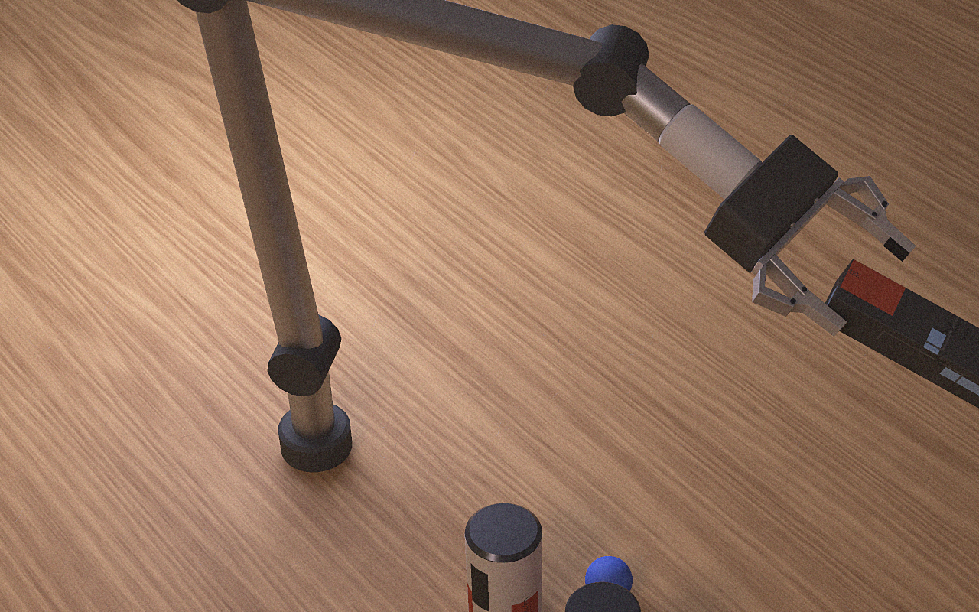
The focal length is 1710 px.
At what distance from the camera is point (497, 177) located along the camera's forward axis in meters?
2.020

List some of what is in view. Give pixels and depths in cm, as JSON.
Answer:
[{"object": "can", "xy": [504, 560], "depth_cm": 143.3}]

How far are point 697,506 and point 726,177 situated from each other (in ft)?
1.229

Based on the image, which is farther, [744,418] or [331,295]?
[331,295]

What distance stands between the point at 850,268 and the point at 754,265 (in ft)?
0.251

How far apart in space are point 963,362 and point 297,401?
62.3 cm

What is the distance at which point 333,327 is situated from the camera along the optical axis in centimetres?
161.5

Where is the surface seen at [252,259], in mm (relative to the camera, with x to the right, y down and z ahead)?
(-265, -52, 1918)

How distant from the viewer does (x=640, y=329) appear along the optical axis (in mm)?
1818

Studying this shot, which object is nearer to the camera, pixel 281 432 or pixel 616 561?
pixel 616 561

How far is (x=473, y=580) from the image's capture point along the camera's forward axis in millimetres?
1471

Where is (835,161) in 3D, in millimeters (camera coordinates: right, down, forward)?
(411, -172, 2030)

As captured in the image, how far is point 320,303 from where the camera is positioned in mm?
1860

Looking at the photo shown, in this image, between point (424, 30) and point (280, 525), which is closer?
point (424, 30)

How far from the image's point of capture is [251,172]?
4.757 feet

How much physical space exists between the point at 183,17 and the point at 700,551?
1119 mm

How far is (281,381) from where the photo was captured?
1601 millimetres

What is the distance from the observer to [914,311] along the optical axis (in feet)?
4.479
